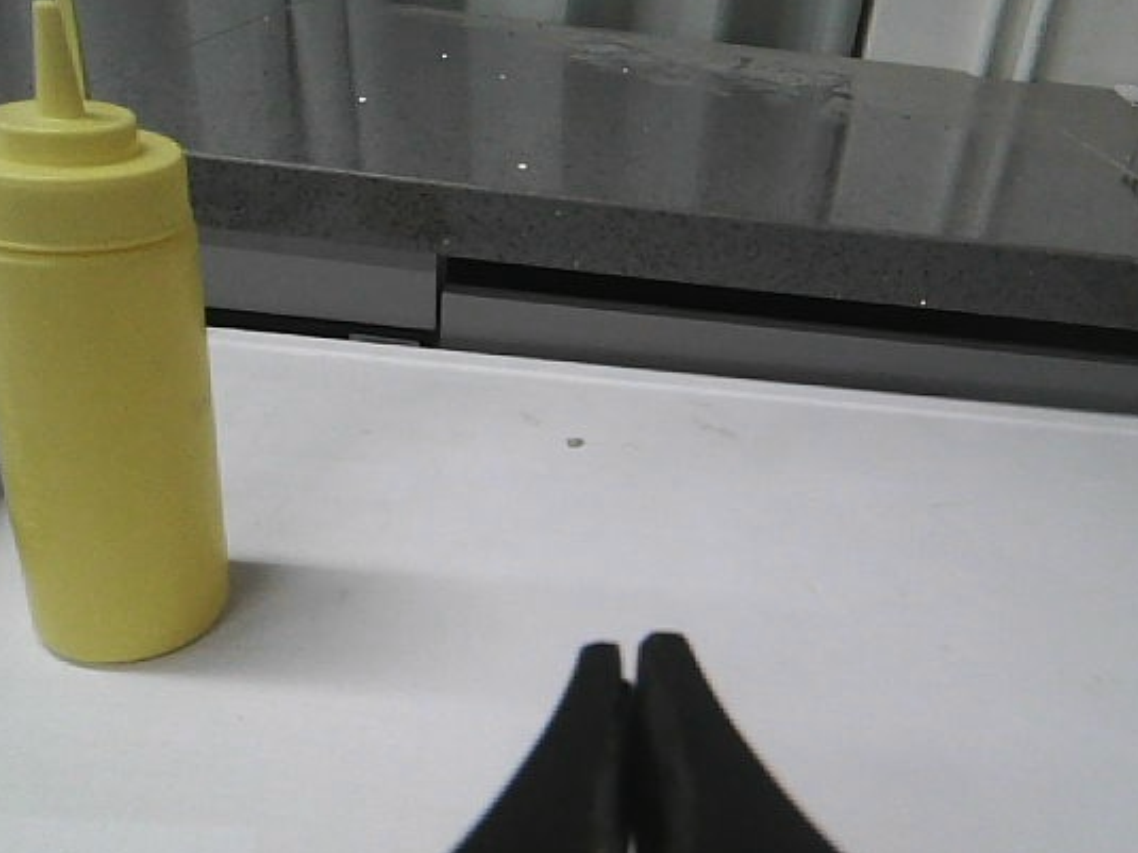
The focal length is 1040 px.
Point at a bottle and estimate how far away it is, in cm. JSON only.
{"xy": [77, 239], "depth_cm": 28.1}
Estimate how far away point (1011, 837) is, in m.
0.325
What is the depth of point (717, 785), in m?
0.082
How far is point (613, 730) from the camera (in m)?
0.091
